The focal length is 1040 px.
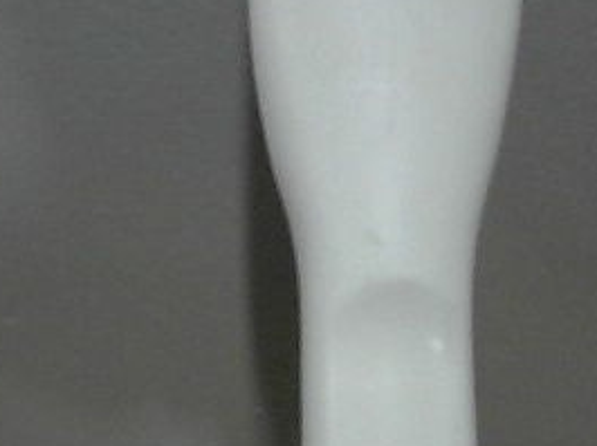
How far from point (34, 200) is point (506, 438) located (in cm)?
11.8

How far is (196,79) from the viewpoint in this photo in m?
0.228

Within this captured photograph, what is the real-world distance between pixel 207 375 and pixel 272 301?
0.87 inches

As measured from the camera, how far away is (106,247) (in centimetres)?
23.1

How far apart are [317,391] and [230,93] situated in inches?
3.85

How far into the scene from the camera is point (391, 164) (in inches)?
5.82

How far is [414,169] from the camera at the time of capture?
0.487 ft

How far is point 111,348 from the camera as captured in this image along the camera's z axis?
233 mm

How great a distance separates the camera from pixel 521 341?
0.232 meters

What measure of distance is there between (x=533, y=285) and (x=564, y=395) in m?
0.026

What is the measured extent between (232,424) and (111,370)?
30mm

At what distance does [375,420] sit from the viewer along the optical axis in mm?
143

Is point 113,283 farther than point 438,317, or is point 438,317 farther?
point 113,283

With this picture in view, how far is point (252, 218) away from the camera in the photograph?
23.0cm

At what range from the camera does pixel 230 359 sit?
0.233m

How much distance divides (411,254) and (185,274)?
9.4 cm

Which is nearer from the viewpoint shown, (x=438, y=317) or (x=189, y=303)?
(x=438, y=317)

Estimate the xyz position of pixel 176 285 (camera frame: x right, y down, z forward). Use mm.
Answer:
(-27, 14, 232)

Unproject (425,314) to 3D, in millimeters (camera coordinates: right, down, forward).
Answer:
(18, 13, 146)

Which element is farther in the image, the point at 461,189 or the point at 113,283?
the point at 113,283

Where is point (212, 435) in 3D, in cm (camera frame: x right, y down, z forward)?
(-1.9, 4.8, 23.4)
